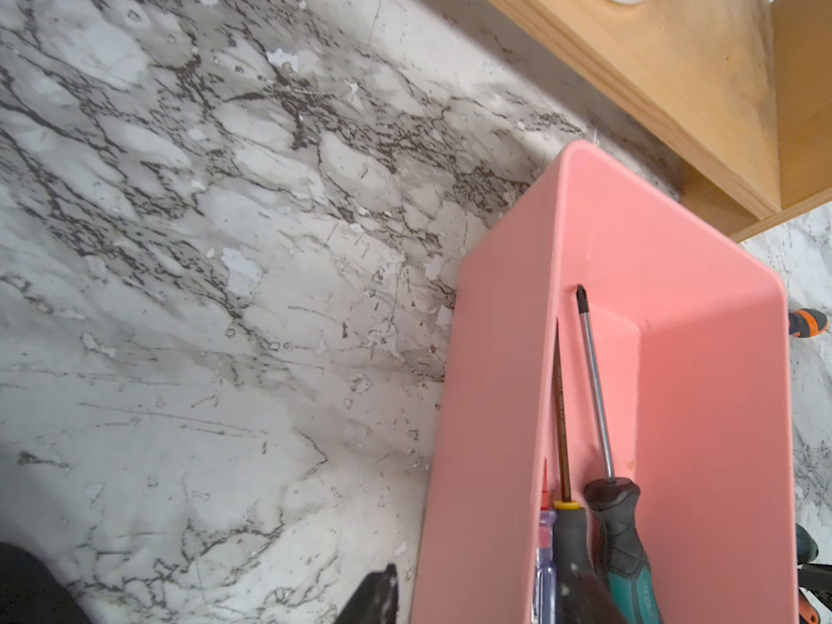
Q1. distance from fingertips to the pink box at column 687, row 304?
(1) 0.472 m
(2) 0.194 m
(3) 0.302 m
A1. (2) 0.194 m

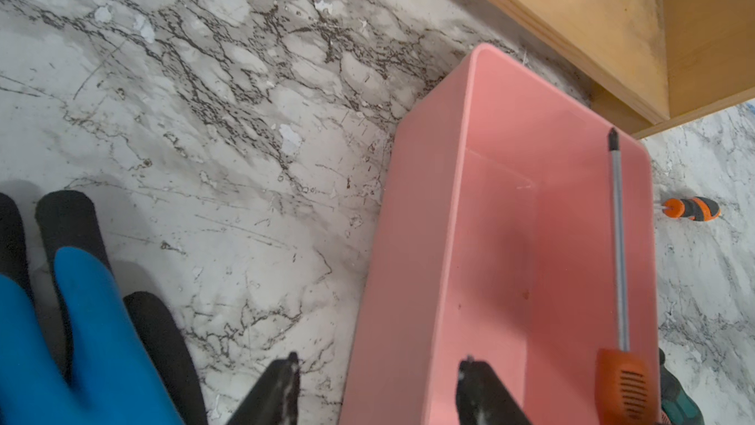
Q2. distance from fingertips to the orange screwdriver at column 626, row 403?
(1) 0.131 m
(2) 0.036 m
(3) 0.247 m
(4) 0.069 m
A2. (1) 0.131 m

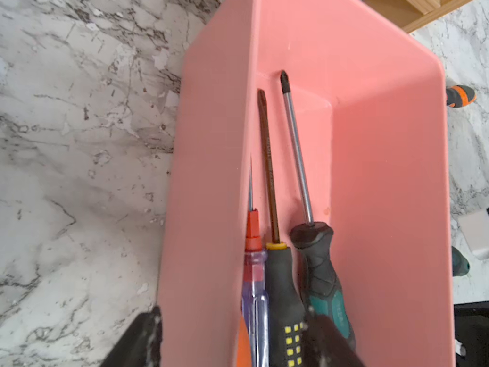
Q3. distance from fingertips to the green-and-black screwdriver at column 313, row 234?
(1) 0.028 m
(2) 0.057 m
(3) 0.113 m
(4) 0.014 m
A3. (3) 0.113 m

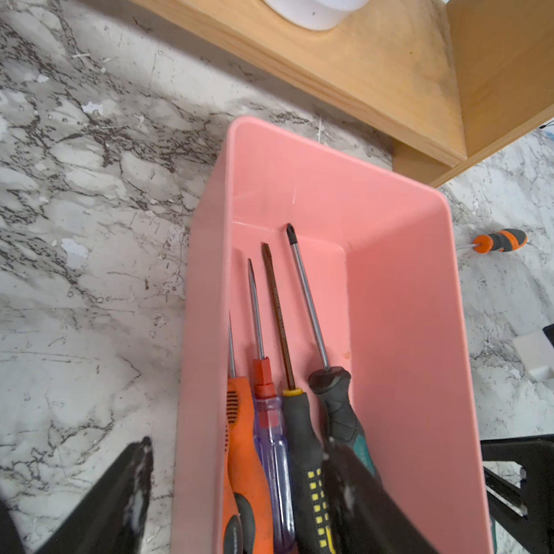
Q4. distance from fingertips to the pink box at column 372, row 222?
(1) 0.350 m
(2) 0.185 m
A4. (2) 0.185 m

